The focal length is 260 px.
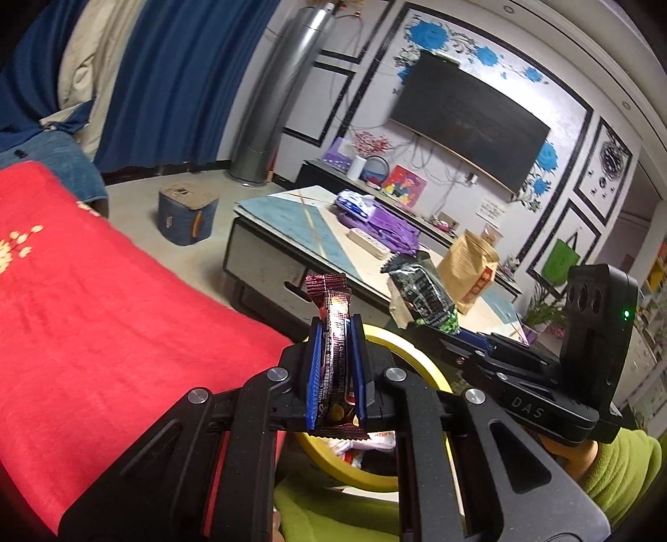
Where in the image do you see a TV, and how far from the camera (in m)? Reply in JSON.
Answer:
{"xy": [467, 121], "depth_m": 1.593}

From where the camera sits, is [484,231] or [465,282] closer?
[465,282]

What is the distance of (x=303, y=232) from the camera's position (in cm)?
82.0

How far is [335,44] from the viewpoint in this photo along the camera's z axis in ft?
5.738

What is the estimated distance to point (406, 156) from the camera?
195.0 centimetres

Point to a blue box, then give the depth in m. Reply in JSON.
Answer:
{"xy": [186, 217], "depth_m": 1.063}

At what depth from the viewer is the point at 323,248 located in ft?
2.585

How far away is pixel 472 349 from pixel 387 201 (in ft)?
5.801

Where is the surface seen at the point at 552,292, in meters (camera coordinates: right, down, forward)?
(1.975, 0.240, 1.676)

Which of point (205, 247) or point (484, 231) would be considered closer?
point (205, 247)

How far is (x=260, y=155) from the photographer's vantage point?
82.37 inches

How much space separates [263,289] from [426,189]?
166.8 centimetres

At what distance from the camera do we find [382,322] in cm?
74.8

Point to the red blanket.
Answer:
[104, 317]

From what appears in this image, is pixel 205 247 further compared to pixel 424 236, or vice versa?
pixel 424 236

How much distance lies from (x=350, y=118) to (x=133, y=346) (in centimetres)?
232.6

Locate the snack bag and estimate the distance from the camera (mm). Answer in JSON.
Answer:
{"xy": [421, 292], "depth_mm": 170}

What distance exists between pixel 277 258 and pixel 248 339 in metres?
0.582

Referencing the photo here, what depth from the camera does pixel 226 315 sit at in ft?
0.800

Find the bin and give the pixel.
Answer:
[421,359]

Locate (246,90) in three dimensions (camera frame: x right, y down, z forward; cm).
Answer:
(-78.2, -157.2, 182.3)

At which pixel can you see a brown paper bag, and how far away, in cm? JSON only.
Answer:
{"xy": [471, 267], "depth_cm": 75.9}

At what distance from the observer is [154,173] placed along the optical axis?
156.8 centimetres
